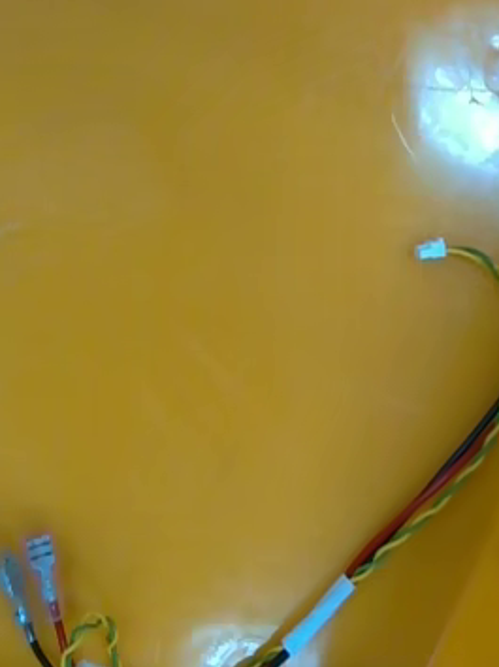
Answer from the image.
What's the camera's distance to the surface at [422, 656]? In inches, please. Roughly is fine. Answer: 8 in
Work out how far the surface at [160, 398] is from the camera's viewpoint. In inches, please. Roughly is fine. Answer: 7 in
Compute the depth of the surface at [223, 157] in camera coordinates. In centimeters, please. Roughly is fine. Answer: 16 cm
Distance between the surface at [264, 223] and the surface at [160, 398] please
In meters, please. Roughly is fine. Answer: 0.04 m
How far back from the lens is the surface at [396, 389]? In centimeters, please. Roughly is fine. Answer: 17 cm
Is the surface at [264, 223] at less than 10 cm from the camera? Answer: No
